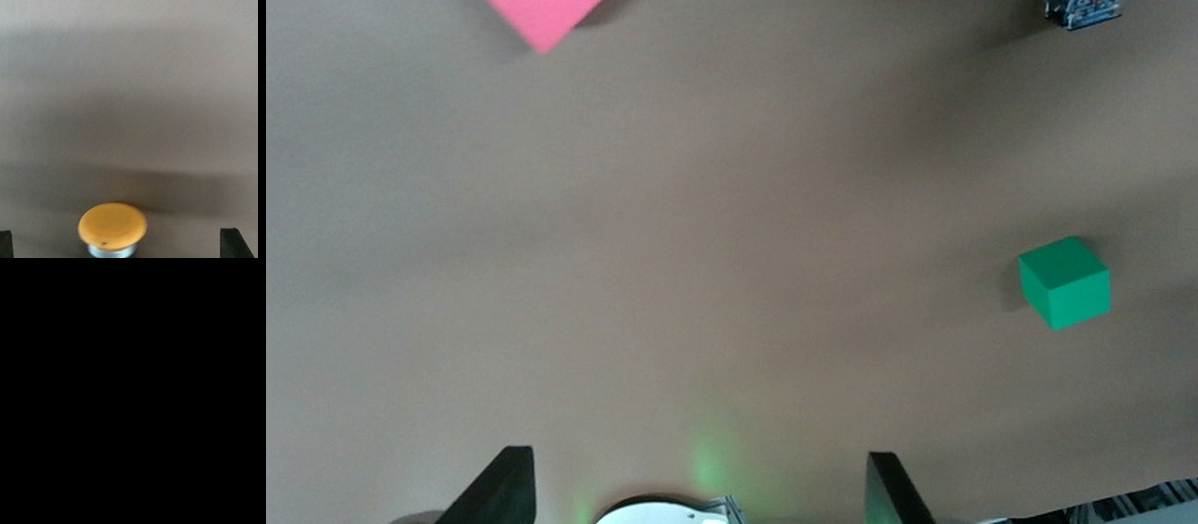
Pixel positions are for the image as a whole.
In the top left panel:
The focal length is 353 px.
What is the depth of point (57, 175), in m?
0.23
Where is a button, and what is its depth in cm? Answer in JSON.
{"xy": [111, 226], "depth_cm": 20.5}
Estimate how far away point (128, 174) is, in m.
0.22
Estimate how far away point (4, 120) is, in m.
0.23
